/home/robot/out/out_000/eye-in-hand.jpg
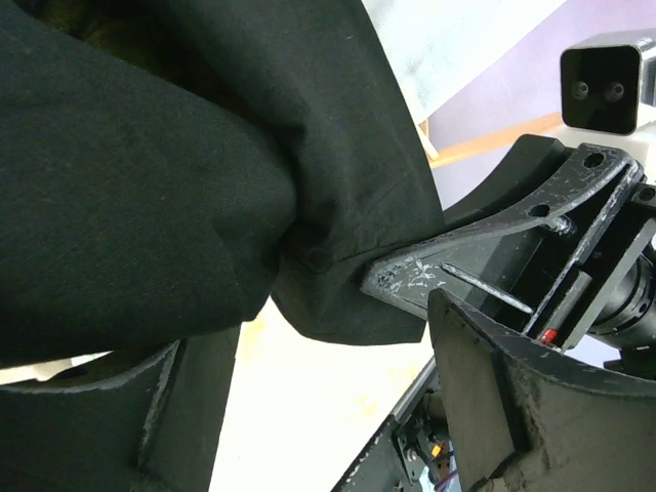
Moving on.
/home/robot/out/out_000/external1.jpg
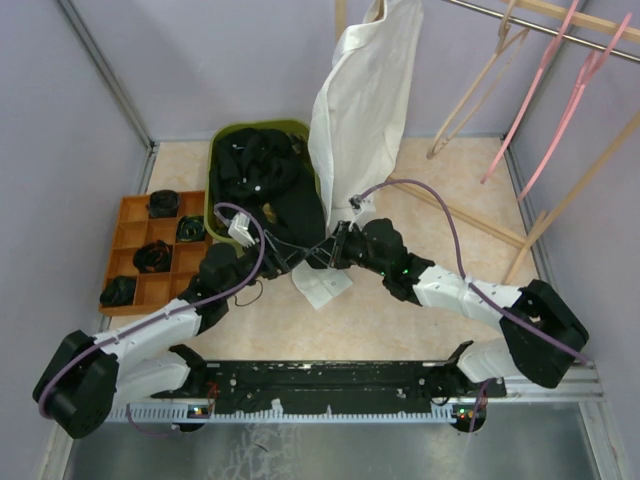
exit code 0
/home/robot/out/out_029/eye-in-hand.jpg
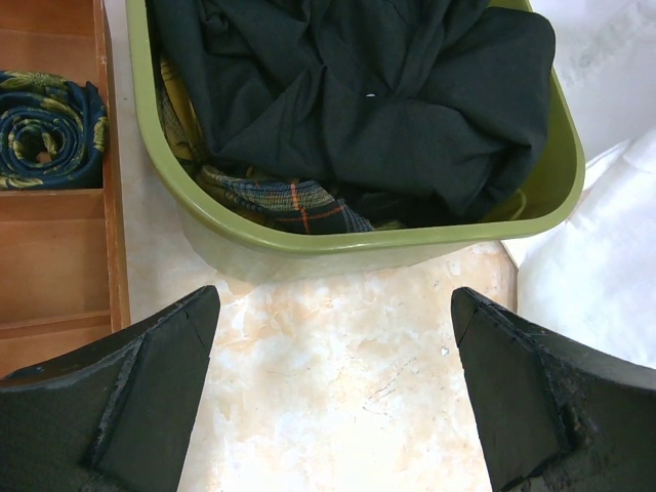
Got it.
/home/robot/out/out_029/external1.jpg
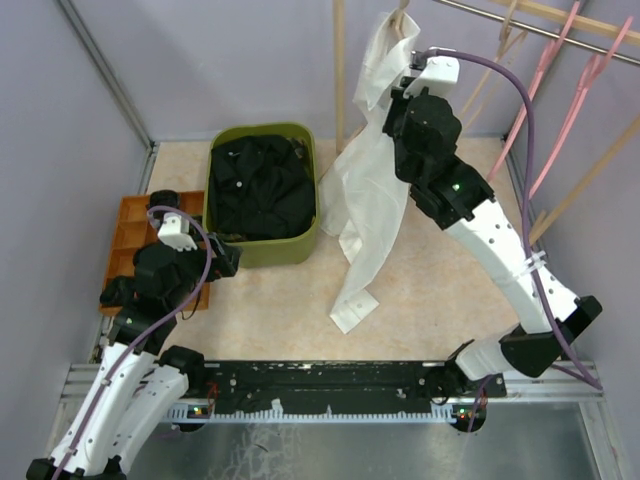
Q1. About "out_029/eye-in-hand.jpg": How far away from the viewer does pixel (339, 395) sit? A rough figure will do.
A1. roughly 13 in

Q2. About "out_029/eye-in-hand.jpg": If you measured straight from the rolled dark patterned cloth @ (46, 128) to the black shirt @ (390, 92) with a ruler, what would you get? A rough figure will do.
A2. roughly 9 in

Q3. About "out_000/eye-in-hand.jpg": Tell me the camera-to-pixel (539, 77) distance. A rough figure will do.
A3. roughly 26 in

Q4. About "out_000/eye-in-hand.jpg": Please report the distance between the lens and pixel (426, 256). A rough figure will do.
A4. roughly 6 in

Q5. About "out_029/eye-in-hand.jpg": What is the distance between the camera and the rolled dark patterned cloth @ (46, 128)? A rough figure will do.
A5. roughly 11 in

